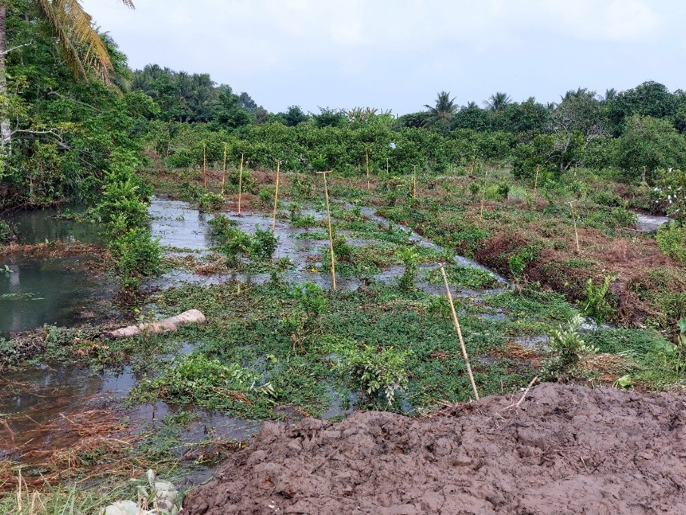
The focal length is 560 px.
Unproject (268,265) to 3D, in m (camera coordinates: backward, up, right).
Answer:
(-10.16, -0.15, -1.35)

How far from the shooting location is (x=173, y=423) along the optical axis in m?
4.89

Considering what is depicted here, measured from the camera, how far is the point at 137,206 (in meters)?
9.95

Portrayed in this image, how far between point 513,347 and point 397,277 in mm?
2865

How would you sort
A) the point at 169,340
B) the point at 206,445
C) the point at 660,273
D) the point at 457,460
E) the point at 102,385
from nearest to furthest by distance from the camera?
1. the point at 457,460
2. the point at 206,445
3. the point at 102,385
4. the point at 169,340
5. the point at 660,273

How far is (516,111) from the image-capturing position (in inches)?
1319

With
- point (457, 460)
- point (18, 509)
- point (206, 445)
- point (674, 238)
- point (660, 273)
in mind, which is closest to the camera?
point (18, 509)

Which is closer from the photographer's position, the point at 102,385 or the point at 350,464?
the point at 350,464

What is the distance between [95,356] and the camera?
20.4 ft

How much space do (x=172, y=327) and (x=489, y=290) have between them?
16.5ft

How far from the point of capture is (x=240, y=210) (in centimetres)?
1705

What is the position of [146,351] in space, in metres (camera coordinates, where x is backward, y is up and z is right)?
(-6.38, -1.06, -2.22)

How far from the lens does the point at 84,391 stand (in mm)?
5504

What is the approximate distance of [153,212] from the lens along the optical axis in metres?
16.4

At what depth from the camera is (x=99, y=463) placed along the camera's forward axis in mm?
4245

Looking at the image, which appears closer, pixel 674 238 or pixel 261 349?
pixel 261 349

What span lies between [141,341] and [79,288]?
282 centimetres

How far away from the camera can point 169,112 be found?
3715 centimetres

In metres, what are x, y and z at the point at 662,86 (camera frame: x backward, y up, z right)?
(-33.66, 10.36, 19.40)

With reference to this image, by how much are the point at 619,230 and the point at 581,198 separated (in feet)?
14.1

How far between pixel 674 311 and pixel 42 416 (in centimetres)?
751

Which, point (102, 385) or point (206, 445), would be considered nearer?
point (206, 445)

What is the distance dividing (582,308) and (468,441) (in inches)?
199
